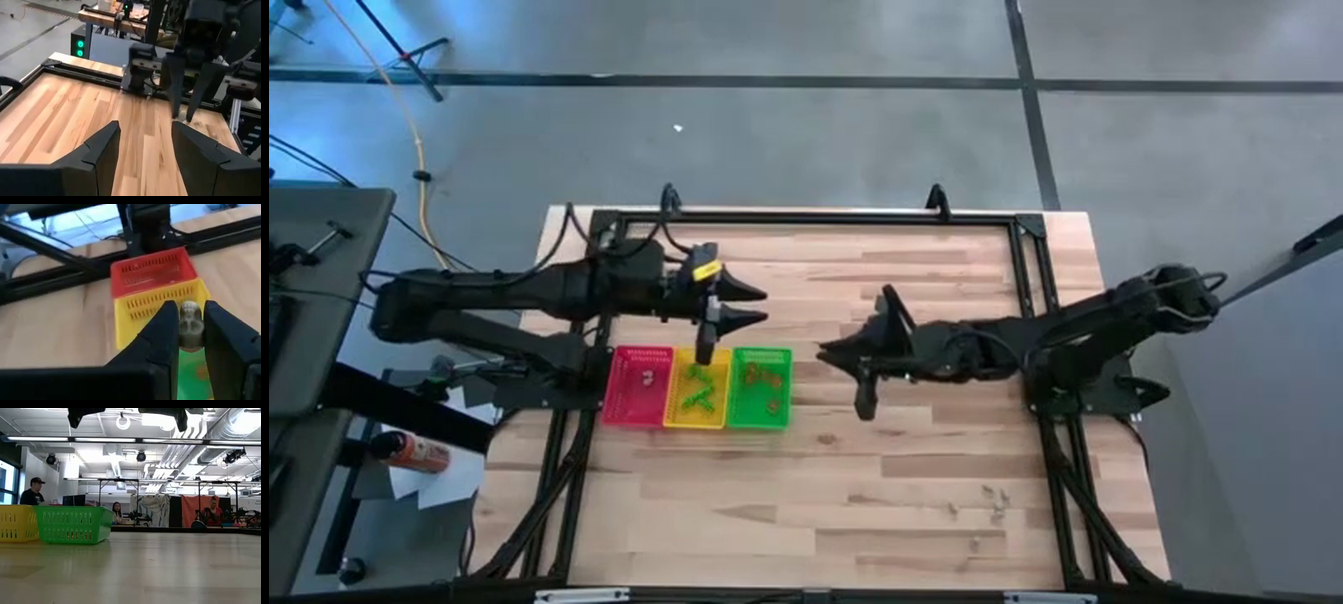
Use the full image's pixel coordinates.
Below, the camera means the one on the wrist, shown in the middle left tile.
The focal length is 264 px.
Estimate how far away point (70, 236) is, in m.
2.604
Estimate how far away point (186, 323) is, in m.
0.104
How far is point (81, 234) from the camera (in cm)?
259.8
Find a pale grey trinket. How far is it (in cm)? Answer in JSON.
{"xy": [189, 323], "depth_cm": 10.4}
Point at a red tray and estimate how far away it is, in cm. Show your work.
Location: (151, 271)
Endpoints: (111, 281), (190, 261)
Size in pixels = sqrt((190 - 111)^2 + (281 - 261)^2) = 81 px
Physical size: about 15.4 cm
Depth = focal length * physical size / size in pixels = 264 * 15.4 / 81 = 50.2 cm
